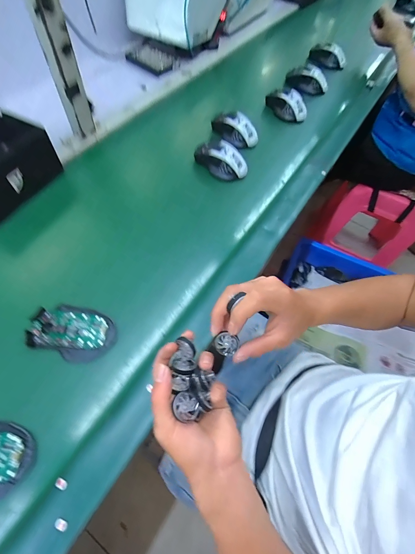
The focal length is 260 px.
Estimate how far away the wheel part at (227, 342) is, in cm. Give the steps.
Endpoints: (213, 344), (239, 344)
Real size ≈ 2.8 cm
Apparent size = 239 − 213 = 26 px
Depth = focal length × real size ÷ apparent size = 260 × 2.8 ÷ 26 = 28.0 cm
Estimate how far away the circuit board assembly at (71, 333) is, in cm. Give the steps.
Endpoints: (31, 317), (112, 346)
Real size ≈ 12.0 cm
Apparent size = √((112 − 31)² + (346 − 317)²) = 86 px
Depth = focal length × real size ÷ apparent size = 260 × 12.0 ÷ 86 = 36.3 cm
